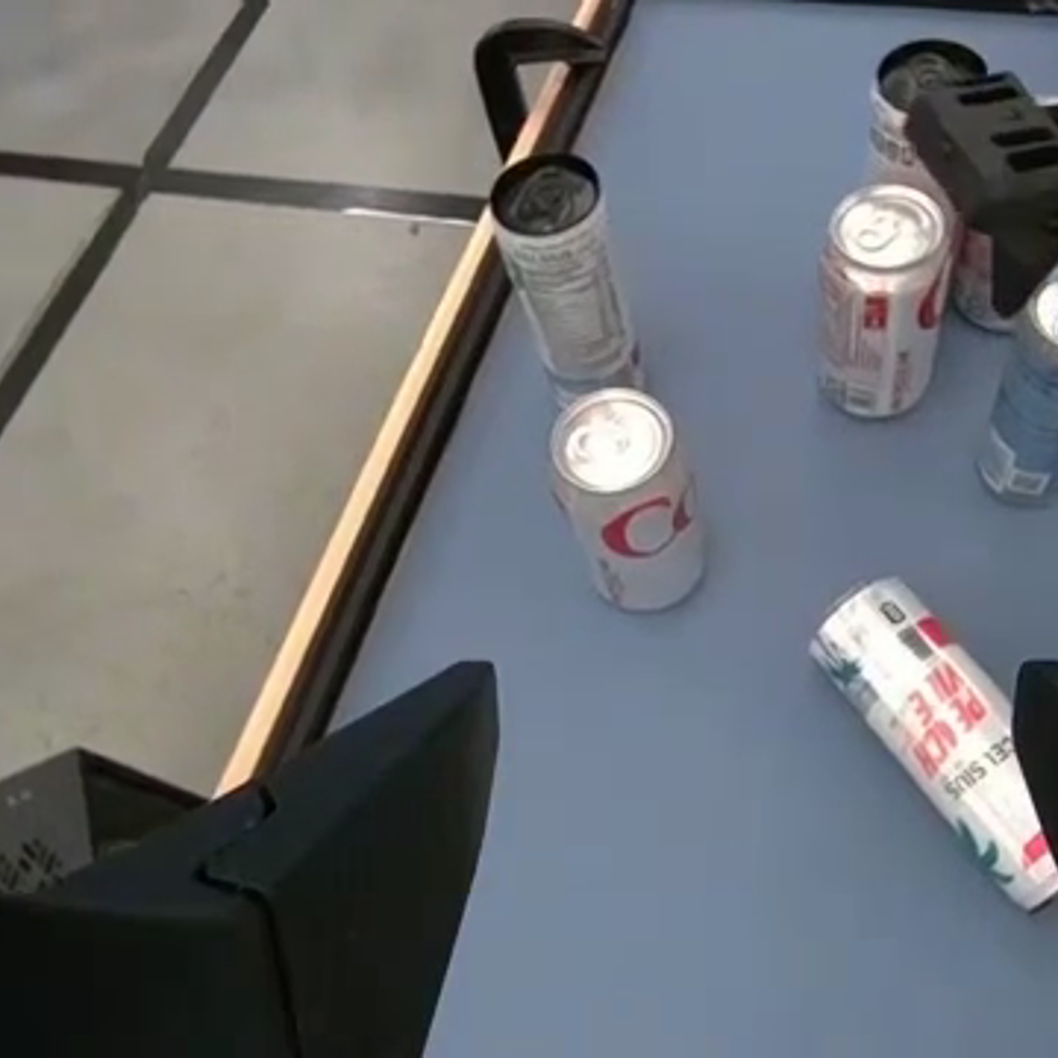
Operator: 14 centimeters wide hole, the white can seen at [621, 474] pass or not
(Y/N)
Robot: Y
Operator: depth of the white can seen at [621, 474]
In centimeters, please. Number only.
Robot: 42.1
